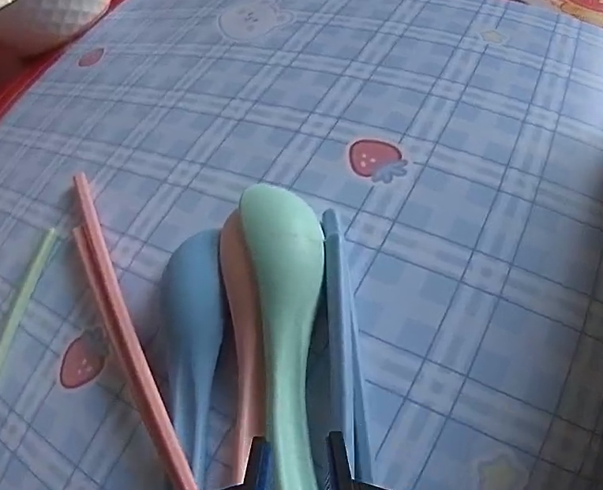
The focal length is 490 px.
> Is the point at <125, 274> at a shallower depth than the point at <100, 439>?
A: Yes B: No
B
> How do the point at <574, 429> and the point at <29, 173> compare, which is closer to the camera?
A: the point at <574, 429> B: the point at <29, 173>
A
> Need to know if the point at <270, 463> is further from the camera than the point at <406, 315>.
A: No B: Yes
A
> Any idea how far the point at <574, 429> is from the point at <125, 274>?
A: 16.2 inches B: 7.7 inches C: 34.1 inches
B
> Estimate the camera's range to the point at <511, 20>.
A: 15.1 inches B: 10.7 inches
B
